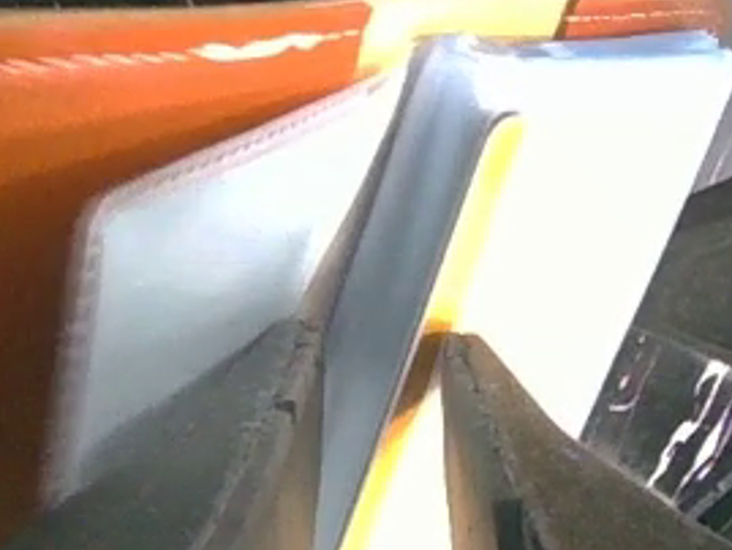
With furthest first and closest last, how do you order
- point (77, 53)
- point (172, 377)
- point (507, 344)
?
point (507, 344), point (172, 377), point (77, 53)

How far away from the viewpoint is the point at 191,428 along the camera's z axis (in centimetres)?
10.7

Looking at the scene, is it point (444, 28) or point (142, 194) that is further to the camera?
point (444, 28)

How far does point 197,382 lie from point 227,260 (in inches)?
0.55

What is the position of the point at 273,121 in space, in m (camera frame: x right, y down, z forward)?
(-0.009, -0.016, 0.119)

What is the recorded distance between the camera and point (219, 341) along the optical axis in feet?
0.420

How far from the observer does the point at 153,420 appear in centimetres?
12.5

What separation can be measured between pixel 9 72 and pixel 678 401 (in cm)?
26.3

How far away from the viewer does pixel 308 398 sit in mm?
130

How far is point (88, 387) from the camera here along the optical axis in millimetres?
115

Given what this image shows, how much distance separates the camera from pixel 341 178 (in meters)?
0.132

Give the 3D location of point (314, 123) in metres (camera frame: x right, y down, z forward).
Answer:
(-0.005, -0.016, 0.123)

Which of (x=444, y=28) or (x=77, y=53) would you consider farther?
(x=444, y=28)

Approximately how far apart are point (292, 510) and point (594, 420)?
0.163m

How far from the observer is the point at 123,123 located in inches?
4.04

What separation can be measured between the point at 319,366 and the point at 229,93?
0.041 m

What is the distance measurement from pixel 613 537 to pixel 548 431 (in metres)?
0.026

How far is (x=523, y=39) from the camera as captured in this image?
15.0 centimetres

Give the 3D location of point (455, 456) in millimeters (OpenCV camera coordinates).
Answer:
(10, 20, 131)

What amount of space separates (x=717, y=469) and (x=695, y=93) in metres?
0.272

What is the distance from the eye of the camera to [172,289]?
117mm

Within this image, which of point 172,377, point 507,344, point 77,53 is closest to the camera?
point 77,53
